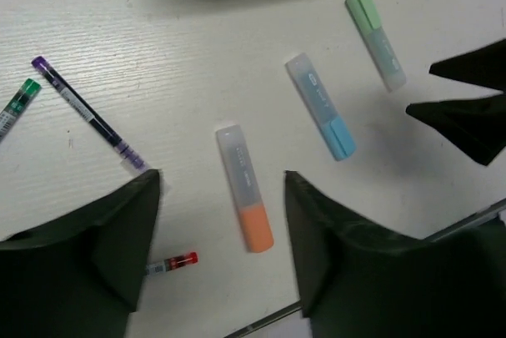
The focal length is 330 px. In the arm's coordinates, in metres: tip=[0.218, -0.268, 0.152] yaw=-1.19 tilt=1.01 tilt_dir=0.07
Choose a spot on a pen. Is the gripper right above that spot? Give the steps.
Pen: at (40, 63)
Spot straight below the gripper: (155, 168)
Gap right in the picture: about -0.087 m
Gap up in the picture: about 0.078 m
Picture right, in the arm's axes = (cos(yaw), sin(yaw)) = (cos(-1.19), sin(-1.19)) = (0.372, -0.928)
Picture up, in the arm's axes = (-sin(yaw), cos(yaw)) = (0.928, 0.372)
Move = gap right * picture right + gap up * picture up = -0.087 * (0.372, -0.928) + 0.078 * (0.928, 0.372) = (0.040, 0.110) m
Target = tip + move = (0.218, -0.268) + (0.040, 0.110) = (0.258, -0.158) m
Distance to move = sqrt(0.040^2 + 0.110^2) = 0.117 m
Lined up (within 0.02 m)? 0.117 >= 0.02, so no
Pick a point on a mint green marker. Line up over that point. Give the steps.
Mint green marker: at (360, 4)
Spot straight below the gripper: (155, 168)
Gap right in the picture: about 0.212 m
Gap up in the picture: about 0.174 m
Picture right, in the arm's axes = (cos(yaw), sin(yaw)) = (cos(-1.19), sin(-1.19)) = (0.372, -0.928)
Picture up, in the arm's axes = (-sin(yaw), cos(yaw)) = (0.928, 0.372)
Move = gap right * picture right + gap up * picture up = 0.212 * (0.372, -0.928) + 0.174 * (0.928, 0.372) = (0.240, -0.132) m
Target = tip + move = (0.218, -0.268) + (0.240, -0.132) = (0.458, -0.400) m
Distance to move = sqrt(0.240^2 + (-0.132)^2) = 0.274 m
Lined up to begin with (within 0.02 m)? 0.274 >= 0.02, so no
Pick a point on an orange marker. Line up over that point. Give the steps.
Orange marker: at (231, 138)
Spot straight below the gripper: (155, 168)
Gap right in the picture: about 0.066 m
Gap up in the picture: about 0.027 m
Picture right, in the arm's axes = (cos(yaw), sin(yaw)) = (cos(-1.19), sin(-1.19)) = (0.372, -0.928)
Picture up, in the arm's axes = (-sin(yaw), cos(yaw)) = (0.928, 0.372)
Move = gap right * picture right + gap up * picture up = 0.066 * (0.372, -0.928) + 0.027 * (0.928, 0.372) = (0.050, -0.051) m
Target = tip + move = (0.218, -0.268) + (0.050, -0.051) = (0.268, -0.319) m
Distance to move = sqrt(0.050^2 + (-0.051)^2) = 0.071 m
Lined up to begin with (within 0.02 m)? 0.071 >= 0.02, so no
